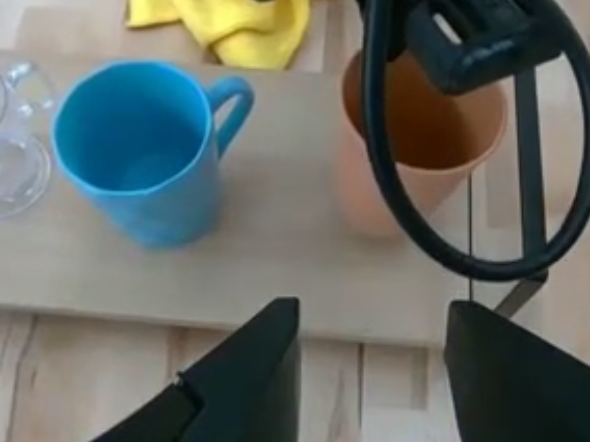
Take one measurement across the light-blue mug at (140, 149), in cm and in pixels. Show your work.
True size ≈ 9.9 cm
Opposite edges: (116, 226), (168, 64)
Size in the image = √((168 - 116)² + (226 - 64)²) = 170 px
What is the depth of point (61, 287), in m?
0.43
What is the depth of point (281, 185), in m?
0.47
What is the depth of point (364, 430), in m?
0.44
